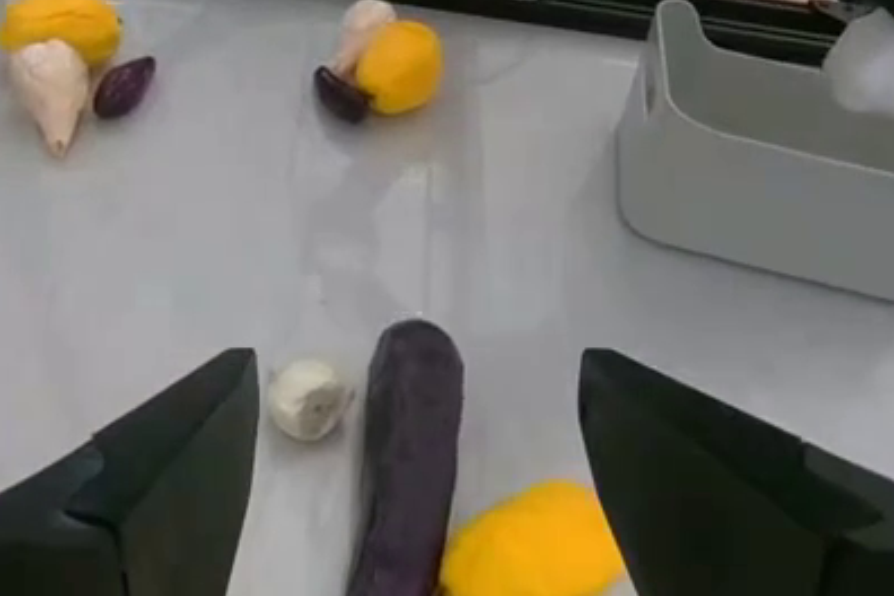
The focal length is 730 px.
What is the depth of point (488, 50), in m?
0.528
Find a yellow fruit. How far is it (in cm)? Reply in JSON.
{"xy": [531, 561], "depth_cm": 23.2}
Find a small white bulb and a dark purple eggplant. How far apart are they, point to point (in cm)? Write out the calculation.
Small white bulb: pixel (305, 396), depth: about 28.1 cm
Dark purple eggplant: pixel (400, 461), depth: about 25.7 cm
Gap in the image plane: about 3.9 cm
Depth gap = 28.1 - 25.7 = 2.4 cm
Straight-line distance = sqrt(gap in the image plane^2 + depth gap^2) = sqrt(3.9^2 + 2.4^2) = 4.6 cm
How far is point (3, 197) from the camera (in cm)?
36.9
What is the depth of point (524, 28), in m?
0.558
